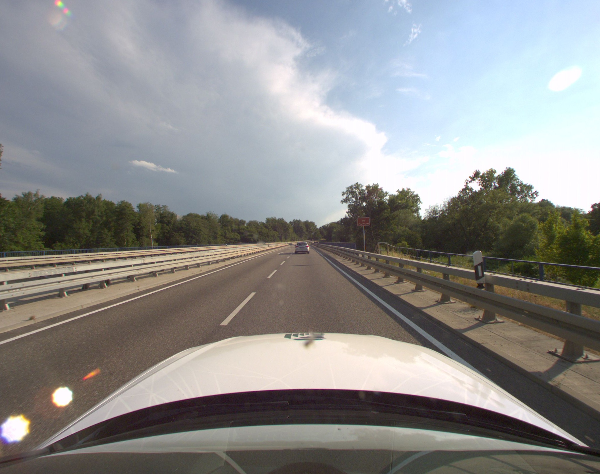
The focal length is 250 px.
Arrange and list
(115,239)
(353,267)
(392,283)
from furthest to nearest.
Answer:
(115,239)
(353,267)
(392,283)

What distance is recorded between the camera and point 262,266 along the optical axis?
15367 millimetres

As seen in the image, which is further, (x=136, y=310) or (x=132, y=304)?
(x=132, y=304)

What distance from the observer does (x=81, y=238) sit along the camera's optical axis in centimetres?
7189

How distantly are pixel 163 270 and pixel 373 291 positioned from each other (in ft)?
36.0

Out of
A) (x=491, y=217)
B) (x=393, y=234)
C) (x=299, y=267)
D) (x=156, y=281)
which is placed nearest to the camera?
(x=156, y=281)

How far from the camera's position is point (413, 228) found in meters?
68.9

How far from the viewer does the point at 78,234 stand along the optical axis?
7127 centimetres

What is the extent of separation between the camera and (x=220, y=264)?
16.0 meters

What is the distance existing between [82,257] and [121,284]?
14.1 meters

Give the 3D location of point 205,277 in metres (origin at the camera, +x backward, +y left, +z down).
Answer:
(-10.69, 4.07, 1.74)

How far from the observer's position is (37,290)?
6106 millimetres

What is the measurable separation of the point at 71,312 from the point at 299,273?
7876 millimetres

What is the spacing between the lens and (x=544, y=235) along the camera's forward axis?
15.6 m

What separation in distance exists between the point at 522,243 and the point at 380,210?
95.5 ft

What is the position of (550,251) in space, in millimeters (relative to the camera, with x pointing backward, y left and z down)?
(-11109, -11404, 664)

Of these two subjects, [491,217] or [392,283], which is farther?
[491,217]

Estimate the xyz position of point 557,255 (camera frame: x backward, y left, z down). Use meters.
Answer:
(-10.77, -11.37, 0.80)

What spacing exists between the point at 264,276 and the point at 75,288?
6.37m

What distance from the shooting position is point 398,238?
212 feet

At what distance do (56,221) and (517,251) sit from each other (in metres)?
118

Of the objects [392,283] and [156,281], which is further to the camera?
[156,281]

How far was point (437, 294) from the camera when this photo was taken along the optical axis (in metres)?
6.17
